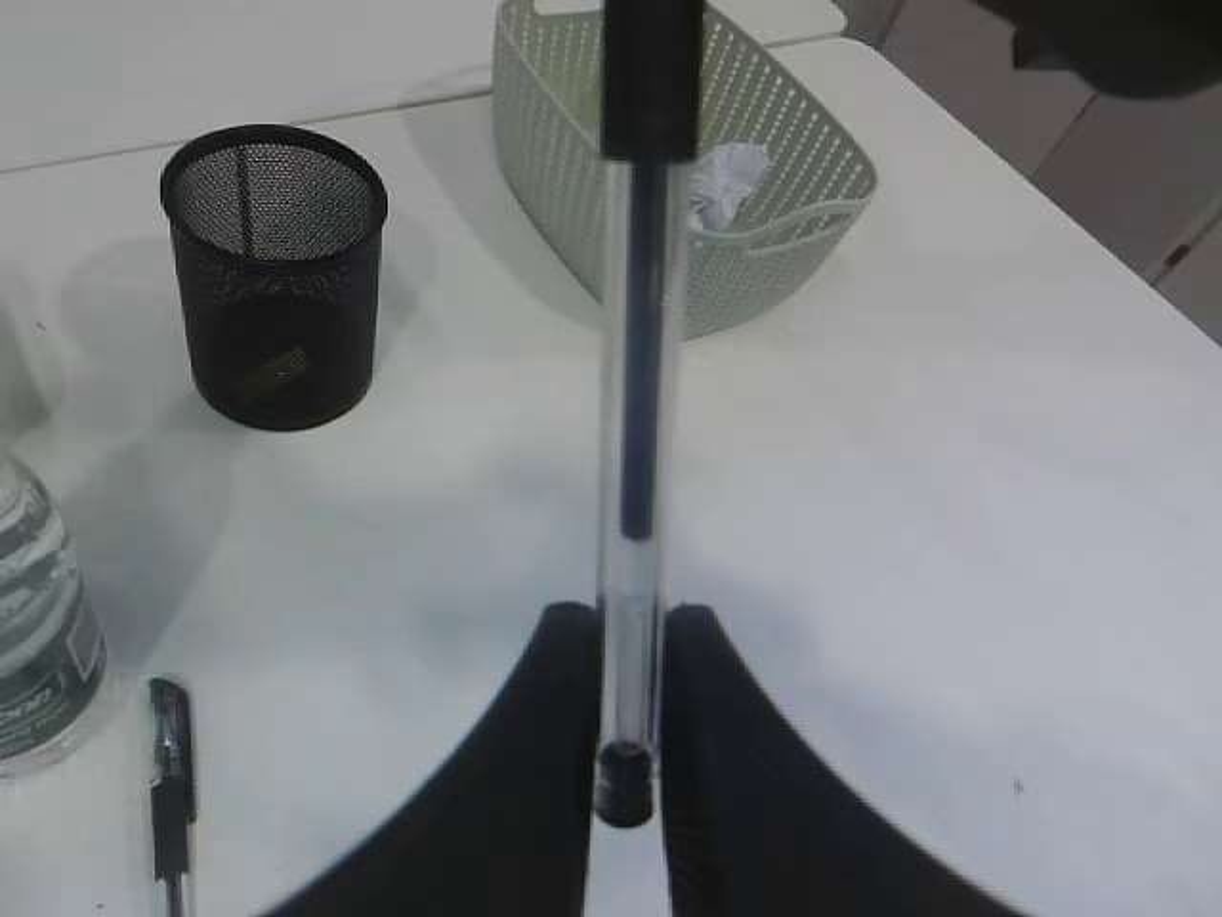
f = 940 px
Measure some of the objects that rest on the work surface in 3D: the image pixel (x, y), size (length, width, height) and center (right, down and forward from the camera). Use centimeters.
1. black mesh pen holder: [275, 232]; [8.2, 7.8, 10.1]; [-14.2, -7.3, 40.5] cm

